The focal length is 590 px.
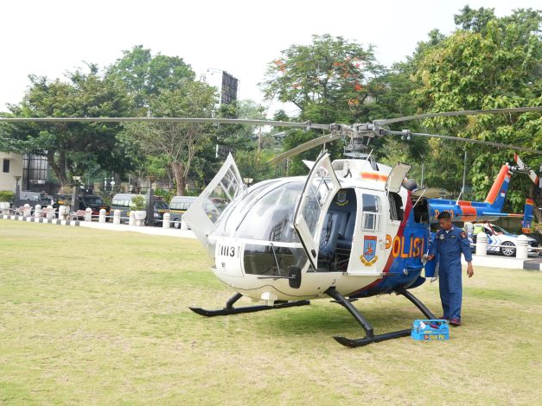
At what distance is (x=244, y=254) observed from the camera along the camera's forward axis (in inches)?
234

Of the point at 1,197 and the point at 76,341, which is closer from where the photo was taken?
the point at 76,341

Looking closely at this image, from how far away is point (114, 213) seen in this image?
2916cm

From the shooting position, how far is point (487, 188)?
24.0 meters

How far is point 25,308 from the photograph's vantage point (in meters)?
7.37

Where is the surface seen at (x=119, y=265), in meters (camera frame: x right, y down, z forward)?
(-3.12, 1.29, 12.32)

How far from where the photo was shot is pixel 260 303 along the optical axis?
8192 millimetres

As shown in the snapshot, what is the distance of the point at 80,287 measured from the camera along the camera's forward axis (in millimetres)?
9259

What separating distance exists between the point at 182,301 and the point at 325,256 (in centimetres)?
278

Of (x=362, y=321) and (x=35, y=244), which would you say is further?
(x=35, y=244)

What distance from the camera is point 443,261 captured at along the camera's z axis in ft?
24.7

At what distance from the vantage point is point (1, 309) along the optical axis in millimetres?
7227

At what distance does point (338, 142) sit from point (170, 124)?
14.0 meters

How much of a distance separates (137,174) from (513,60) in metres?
36.7

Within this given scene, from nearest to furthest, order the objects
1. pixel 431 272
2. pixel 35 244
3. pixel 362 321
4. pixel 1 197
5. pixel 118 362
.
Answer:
pixel 118 362, pixel 362 321, pixel 431 272, pixel 35 244, pixel 1 197

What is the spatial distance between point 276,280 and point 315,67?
24709 millimetres

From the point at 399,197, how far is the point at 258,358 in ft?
9.62

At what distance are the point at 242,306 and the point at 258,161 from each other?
135ft

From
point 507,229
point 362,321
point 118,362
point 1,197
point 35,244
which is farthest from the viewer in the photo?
point 1,197

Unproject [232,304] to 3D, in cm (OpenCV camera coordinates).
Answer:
(-49, 132, 769)

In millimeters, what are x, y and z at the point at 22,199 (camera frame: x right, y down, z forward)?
(-15445, -188, 37436)

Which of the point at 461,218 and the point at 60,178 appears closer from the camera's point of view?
the point at 461,218

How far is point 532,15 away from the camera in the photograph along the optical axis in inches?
1452
